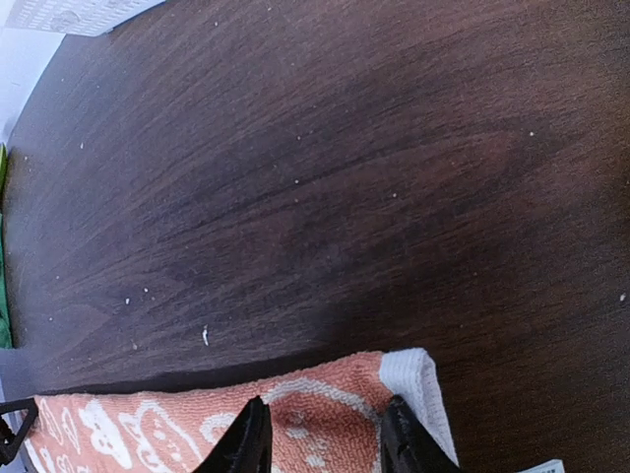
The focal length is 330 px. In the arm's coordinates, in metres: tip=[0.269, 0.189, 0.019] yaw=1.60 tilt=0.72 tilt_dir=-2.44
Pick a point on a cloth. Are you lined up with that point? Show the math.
Cloth: pixel (329, 406)
Spot straight below the gripper: (325, 413)
Error right in the image: about 0.002 m
Error up in the image: about 0.003 m
Image right, in the arm's axes = (cos(yaw), sin(yaw)) = (cos(1.60), sin(1.60)) = (-0.029, 1.000)
Image up, in the arm's axes = (-sin(yaw), cos(yaw)) = (-1.000, -0.029)
Move = error right * image right + error up * image up = 0.002 * (-0.029, 1.000) + 0.003 * (-1.000, -0.029) = (-0.003, 0.002) m
Goal = tip + move = (0.269, 0.189) + (-0.003, 0.002) = (0.266, 0.191) m
Distance to move = sqrt((-0.003)^2 + 0.002^2) = 0.004 m
Lined up (within 0.02 m)? 0.004 < 0.02, so yes
